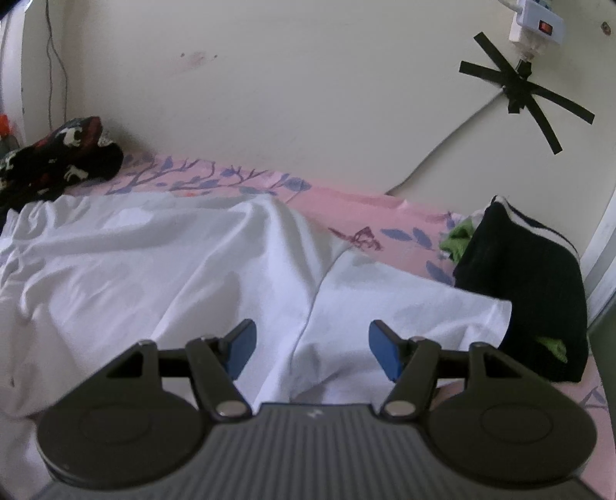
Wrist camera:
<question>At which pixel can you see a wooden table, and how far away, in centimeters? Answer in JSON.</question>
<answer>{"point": null, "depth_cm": null}</answer>
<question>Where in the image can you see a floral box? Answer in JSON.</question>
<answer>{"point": null}</answer>
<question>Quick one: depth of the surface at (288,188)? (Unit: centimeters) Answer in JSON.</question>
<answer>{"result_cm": 39.4}</answer>
